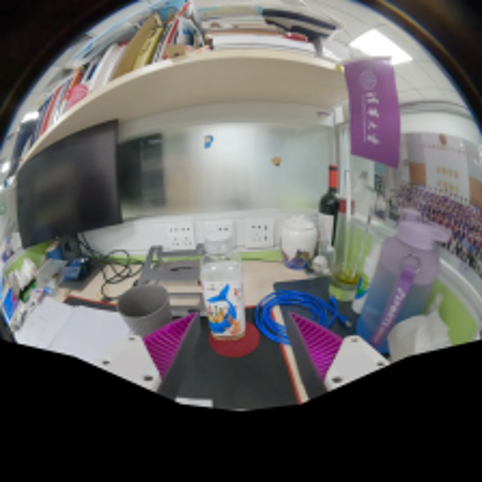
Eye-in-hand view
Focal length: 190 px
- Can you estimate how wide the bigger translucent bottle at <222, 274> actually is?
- 52 millimetres
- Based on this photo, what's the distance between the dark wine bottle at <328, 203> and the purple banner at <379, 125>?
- 295 millimetres
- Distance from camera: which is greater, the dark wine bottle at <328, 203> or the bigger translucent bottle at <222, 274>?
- The dark wine bottle
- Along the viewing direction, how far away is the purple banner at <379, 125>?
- 177 millimetres
